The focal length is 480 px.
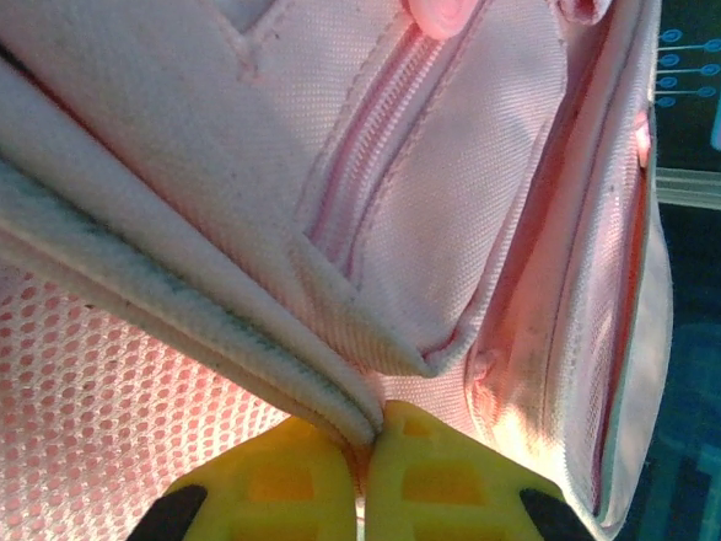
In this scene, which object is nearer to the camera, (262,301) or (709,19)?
(262,301)

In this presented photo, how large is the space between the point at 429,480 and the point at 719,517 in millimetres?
711

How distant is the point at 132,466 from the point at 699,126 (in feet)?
2.433

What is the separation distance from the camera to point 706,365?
2.088 feet

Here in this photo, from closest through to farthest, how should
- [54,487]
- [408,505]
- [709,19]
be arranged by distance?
1. [408,505]
2. [54,487]
3. [709,19]

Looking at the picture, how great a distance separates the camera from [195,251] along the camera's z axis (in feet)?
0.206

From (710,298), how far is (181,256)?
785mm

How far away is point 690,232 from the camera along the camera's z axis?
0.699 metres

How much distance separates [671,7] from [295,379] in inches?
23.11

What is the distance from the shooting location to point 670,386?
2.121ft

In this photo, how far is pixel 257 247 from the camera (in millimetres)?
71

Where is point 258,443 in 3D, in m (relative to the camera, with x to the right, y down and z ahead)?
(-0.016, 0.027, 0.076)

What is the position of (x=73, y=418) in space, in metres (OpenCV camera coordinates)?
(-0.049, 0.025, 0.080)

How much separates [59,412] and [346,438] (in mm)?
48

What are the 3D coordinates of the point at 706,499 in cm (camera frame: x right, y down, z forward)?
(42.2, 27.9, 59.0)

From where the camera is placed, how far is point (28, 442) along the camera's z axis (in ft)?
0.251

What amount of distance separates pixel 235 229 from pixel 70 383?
0.131 ft

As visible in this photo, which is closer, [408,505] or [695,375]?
[408,505]

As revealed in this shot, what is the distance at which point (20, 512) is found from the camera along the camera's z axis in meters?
0.077

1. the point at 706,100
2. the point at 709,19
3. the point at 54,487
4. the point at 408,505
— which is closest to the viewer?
the point at 408,505

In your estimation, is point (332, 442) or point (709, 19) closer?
point (332, 442)

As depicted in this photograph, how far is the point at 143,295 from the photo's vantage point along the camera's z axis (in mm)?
61

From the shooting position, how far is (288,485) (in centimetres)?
6.5
